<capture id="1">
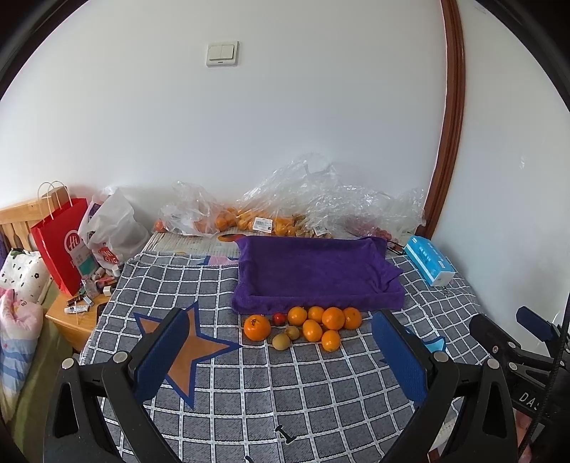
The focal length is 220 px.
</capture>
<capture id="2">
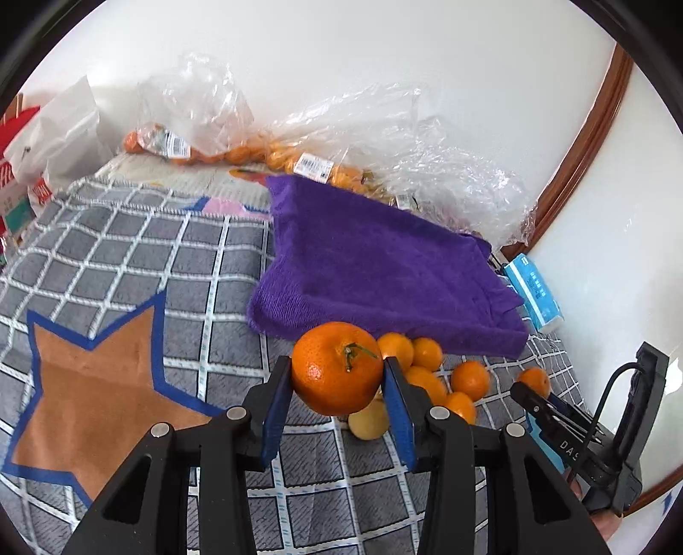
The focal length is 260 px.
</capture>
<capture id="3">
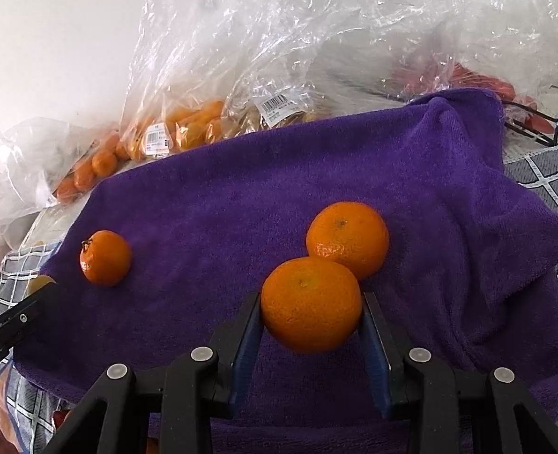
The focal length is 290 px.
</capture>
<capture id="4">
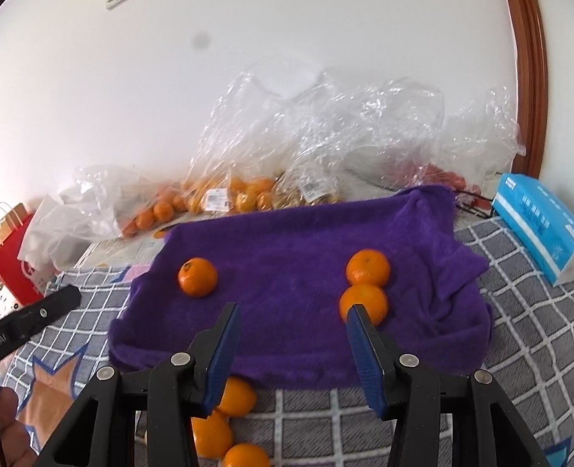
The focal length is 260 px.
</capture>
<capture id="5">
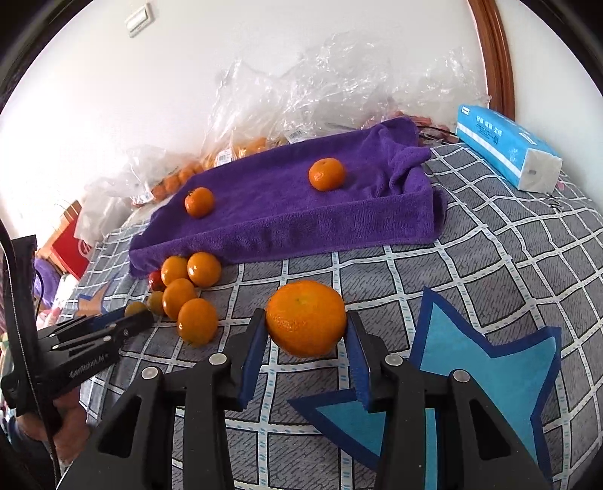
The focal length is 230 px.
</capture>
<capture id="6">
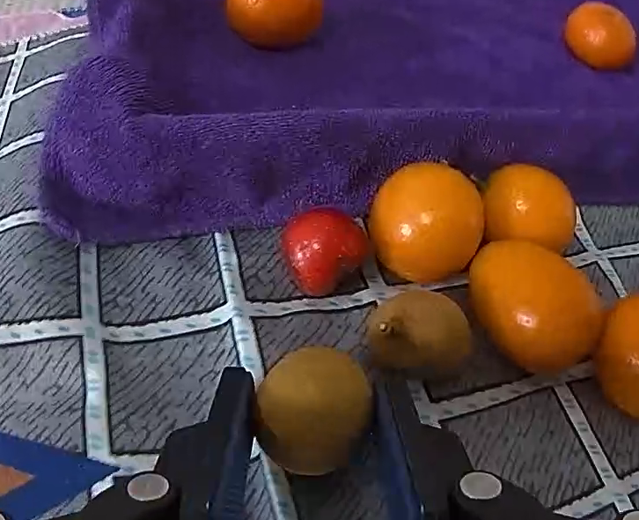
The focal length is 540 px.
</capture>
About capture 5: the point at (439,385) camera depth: 6.3 centimeters
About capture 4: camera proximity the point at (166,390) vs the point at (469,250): The point at (166,390)
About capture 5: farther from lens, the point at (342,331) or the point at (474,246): The point at (474,246)
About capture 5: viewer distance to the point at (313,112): 33.0 centimeters
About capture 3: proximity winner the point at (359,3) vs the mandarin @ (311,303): The mandarin @ (311,303)
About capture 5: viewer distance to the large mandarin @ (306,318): 9.9 centimeters
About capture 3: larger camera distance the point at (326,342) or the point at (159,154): The point at (159,154)
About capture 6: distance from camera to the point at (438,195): 14.4 centimeters
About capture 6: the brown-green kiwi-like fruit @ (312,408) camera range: 10.4 centimeters
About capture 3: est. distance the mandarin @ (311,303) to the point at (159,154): 29.1 centimeters
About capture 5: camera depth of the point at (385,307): 13.8 centimeters
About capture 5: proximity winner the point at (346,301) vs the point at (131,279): The point at (346,301)
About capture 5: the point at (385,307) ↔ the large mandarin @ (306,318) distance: 6.4 centimeters
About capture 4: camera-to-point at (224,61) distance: 37.4 centimeters
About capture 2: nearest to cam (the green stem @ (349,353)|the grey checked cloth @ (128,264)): The green stem
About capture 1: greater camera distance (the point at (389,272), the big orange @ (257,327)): The point at (389,272)
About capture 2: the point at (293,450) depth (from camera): 13.3 centimeters
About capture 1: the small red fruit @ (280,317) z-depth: 35.4 centimeters
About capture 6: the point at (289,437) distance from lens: 10.4 centimeters
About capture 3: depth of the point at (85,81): 35.1 centimeters
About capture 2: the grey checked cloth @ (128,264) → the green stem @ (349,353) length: 19.1 centimeters
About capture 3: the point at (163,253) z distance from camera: 20.4 centimeters
